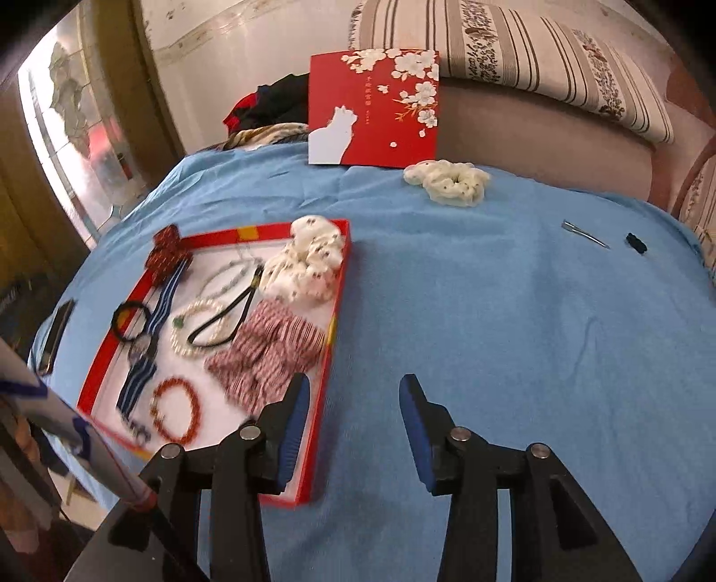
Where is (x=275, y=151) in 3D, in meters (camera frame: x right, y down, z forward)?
(-0.168, -0.339, 0.508)

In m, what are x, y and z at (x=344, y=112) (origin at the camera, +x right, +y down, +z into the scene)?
(-0.015, -0.343, 0.392)

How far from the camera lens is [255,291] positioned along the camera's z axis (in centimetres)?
25.7

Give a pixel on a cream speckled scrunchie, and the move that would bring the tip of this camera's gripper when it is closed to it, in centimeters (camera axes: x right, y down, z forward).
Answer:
[450,181], offset (13.1, -21.0, 20.1)

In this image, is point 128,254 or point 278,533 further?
point 128,254

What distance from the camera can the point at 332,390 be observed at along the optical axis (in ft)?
0.642

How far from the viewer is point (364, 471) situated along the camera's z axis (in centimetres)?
15.5

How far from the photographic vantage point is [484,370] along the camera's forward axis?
0.629 feet

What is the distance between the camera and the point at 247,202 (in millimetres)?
398

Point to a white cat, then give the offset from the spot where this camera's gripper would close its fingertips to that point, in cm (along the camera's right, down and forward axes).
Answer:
[333,142], offset (-3.7, -33.5, 29.8)

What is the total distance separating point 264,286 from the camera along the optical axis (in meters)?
0.240

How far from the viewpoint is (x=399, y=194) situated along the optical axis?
359 millimetres

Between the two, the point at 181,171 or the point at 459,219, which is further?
the point at 181,171

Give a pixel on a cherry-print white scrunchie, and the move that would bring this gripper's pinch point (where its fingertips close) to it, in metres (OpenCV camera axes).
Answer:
(309,260), offset (-0.039, -0.078, 0.102)

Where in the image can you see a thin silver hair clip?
(585, 234)

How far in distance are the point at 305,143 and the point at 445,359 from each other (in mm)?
531

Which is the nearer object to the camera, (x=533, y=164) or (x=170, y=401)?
(x=170, y=401)

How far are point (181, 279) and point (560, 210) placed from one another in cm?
54.7

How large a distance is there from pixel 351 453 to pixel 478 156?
541mm

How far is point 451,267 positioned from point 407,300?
6.3 cm

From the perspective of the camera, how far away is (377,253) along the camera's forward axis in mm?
281
